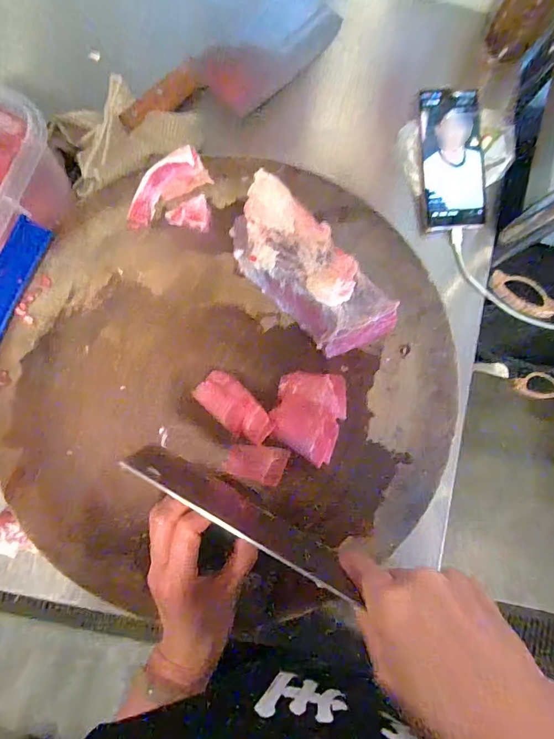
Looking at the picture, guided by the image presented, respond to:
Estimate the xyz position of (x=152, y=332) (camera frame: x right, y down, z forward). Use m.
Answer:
(-0.120, -0.036, 0.400)

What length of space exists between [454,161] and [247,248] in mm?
290

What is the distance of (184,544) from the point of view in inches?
12.07

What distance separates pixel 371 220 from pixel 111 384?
1.000ft

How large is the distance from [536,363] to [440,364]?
0.46 metres

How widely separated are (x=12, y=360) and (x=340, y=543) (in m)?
0.35

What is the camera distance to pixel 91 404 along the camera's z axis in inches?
15.39

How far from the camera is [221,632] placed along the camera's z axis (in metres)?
0.32

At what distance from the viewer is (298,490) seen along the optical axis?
37.9 cm

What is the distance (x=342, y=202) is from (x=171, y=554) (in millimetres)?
361

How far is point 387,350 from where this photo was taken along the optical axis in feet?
1.32

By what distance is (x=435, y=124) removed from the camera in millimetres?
493

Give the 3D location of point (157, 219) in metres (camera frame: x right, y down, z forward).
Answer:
(-0.119, -0.149, 0.409)

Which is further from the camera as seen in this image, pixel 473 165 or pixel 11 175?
pixel 473 165

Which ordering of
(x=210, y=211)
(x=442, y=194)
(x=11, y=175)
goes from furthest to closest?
(x=442, y=194), (x=210, y=211), (x=11, y=175)

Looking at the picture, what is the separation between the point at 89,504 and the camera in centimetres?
38.0

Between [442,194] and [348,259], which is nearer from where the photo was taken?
[348,259]

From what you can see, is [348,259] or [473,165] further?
[473,165]

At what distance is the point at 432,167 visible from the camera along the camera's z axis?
490mm

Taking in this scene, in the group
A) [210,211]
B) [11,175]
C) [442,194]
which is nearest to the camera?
[11,175]

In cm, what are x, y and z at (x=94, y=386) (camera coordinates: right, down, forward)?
(-17.3, 1.7, 39.3)

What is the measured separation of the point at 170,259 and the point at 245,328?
0.336 feet

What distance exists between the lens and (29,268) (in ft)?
1.29
